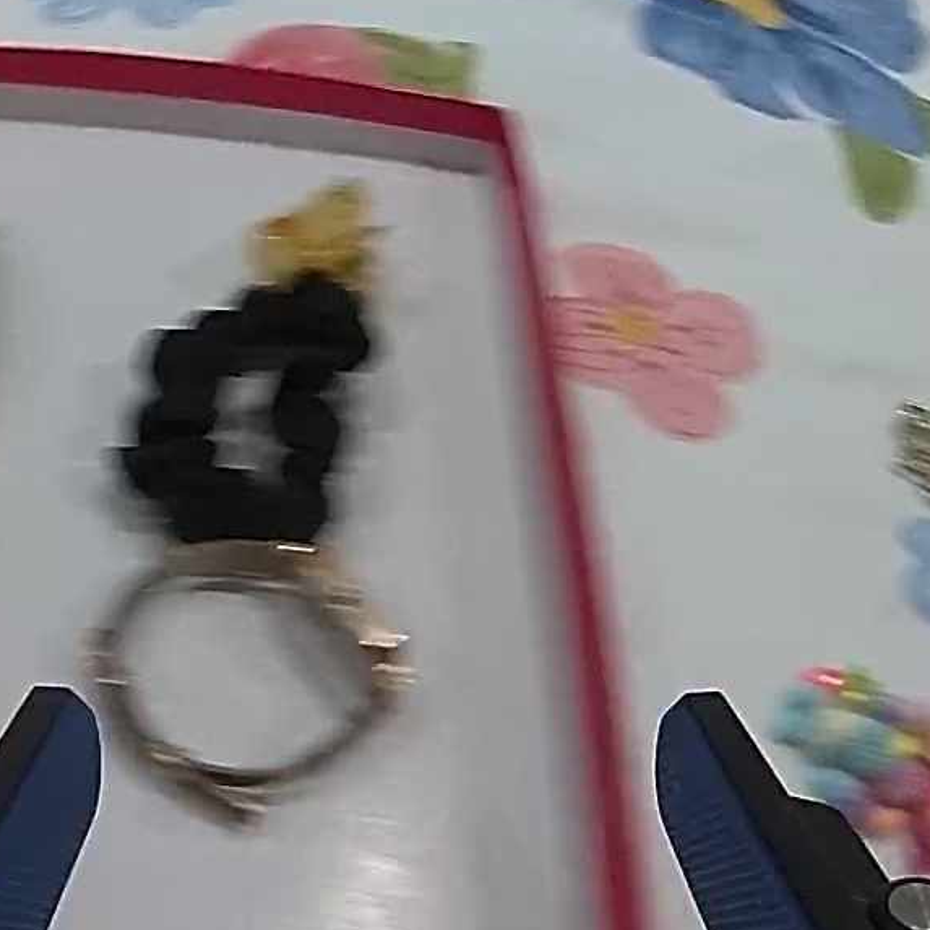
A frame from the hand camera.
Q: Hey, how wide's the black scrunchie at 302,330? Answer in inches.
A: about 1.9 in
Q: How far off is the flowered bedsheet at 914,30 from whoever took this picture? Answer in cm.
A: about 51.7 cm
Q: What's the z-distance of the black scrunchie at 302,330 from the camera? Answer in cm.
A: about 25.2 cm
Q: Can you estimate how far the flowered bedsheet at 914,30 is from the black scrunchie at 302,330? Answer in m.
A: about 0.496 m
